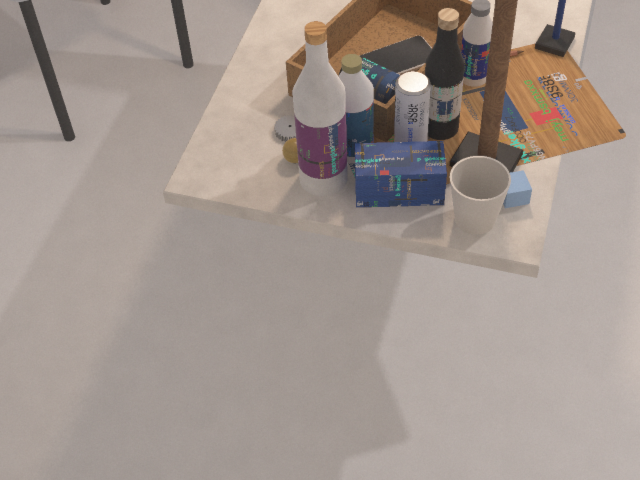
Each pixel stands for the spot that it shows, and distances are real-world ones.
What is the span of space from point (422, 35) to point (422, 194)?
39.8 centimetres

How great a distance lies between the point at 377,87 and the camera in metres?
1.646

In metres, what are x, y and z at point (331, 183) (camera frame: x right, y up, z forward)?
(0.018, 0.087, 1.564)

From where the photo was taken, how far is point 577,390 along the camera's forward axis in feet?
6.696

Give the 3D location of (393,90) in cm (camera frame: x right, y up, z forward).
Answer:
(11.9, 24.2, 164.7)

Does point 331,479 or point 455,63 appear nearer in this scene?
point 455,63

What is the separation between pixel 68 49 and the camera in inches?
108.72

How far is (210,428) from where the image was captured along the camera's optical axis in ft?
6.629

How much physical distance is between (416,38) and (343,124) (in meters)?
0.377

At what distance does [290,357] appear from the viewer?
211.7 cm

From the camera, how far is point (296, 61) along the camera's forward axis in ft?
5.528

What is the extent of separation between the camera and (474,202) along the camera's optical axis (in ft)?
4.756

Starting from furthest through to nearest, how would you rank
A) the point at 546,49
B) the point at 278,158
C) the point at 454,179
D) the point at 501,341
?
the point at 501,341
the point at 546,49
the point at 278,158
the point at 454,179

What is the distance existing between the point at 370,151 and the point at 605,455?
83.1cm

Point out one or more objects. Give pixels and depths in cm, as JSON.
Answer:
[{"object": "can", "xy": [411, 107], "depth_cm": 154.8}]

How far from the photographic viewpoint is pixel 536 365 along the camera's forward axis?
2081 millimetres

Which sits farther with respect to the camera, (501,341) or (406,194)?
(501,341)

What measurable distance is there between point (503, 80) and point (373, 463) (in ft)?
2.759
